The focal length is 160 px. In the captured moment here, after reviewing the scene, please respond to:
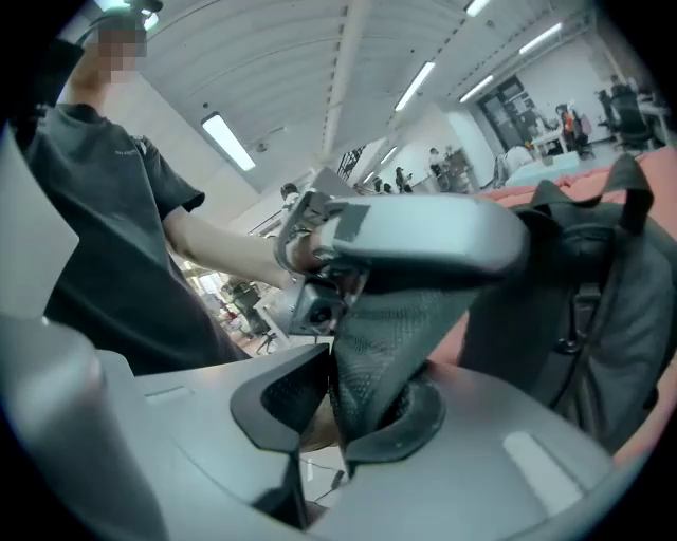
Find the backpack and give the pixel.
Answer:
(592, 308)

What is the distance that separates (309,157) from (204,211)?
266.4 cm

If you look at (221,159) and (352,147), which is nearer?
(221,159)

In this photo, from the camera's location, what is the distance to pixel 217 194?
2484 millimetres

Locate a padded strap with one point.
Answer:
(391,339)

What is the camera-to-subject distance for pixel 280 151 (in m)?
2.587

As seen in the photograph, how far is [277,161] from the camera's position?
2.815 m

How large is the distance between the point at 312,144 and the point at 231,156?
2.019m

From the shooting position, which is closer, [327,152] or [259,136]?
[259,136]

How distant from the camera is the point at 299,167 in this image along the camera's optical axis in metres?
3.461

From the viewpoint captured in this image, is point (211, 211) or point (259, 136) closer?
point (259, 136)

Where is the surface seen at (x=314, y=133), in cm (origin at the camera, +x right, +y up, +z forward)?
(-50.6, 263.4, 260.5)

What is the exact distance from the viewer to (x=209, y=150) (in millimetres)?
1366

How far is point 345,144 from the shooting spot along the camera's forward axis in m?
3.532

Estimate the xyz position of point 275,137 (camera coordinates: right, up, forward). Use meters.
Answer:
(-1.082, 2.161, 2.143)

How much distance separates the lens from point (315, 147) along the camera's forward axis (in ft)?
10.241

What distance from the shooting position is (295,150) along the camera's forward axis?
2.830 m

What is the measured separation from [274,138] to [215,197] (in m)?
1.580

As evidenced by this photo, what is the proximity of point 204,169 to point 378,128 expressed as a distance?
13.584ft
